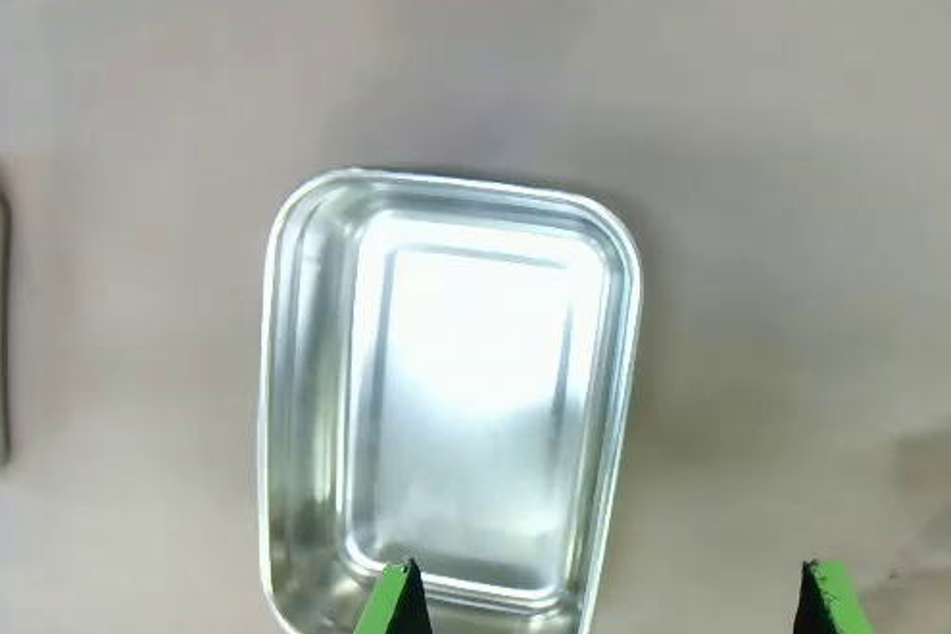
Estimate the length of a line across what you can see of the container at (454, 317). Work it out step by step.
True span ≈ 14.2 cm
Edge pixels: (259, 408), (620, 453)
Span in the image = √((620 − 259)² + (453 − 408)²) = 364 px
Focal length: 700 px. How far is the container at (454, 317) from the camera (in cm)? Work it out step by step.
Distance from the camera = focal length × true span / span in the image = 700 × 14.2 / 364 = 27.3 cm
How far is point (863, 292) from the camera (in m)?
0.250
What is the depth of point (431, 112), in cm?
27.0
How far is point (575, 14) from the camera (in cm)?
25.3
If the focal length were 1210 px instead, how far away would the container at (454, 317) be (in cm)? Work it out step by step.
Distance from the camera = focal length × true span / span in the image = 1210 × 14.2 / 364 = 47.2 cm
